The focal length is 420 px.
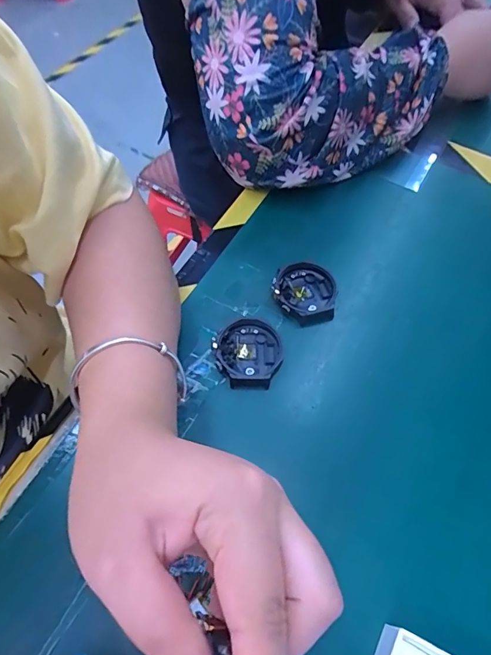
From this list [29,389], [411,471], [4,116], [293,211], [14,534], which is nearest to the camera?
[4,116]

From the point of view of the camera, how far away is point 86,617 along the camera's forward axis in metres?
0.224

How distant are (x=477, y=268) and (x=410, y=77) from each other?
0.187 metres

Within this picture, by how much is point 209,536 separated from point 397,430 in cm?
19.6

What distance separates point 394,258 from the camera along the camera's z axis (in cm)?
36.3

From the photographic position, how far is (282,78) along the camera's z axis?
0.333 metres

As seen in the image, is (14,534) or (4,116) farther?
(14,534)

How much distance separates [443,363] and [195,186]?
51.4 centimetres

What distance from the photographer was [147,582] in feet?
0.432

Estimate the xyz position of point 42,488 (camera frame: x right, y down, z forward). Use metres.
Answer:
(-0.126, 0.101, 0.255)

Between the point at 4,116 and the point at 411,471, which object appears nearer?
the point at 4,116

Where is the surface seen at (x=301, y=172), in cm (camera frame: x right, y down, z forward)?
(5.0, -13.6, 38.2)

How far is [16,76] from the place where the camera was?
0.750 ft

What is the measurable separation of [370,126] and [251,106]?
0.121m

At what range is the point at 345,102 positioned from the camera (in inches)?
14.38

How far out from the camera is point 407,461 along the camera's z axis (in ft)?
0.913

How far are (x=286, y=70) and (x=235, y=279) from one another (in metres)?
0.160

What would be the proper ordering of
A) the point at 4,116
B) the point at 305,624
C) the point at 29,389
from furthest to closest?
the point at 29,389 > the point at 4,116 > the point at 305,624

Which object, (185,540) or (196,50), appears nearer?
(185,540)

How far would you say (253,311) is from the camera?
0.330 metres

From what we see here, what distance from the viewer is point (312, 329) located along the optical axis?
0.325 m

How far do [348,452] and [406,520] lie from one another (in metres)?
0.054

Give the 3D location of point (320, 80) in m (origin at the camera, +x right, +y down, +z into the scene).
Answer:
(0.060, -0.194, 0.346)
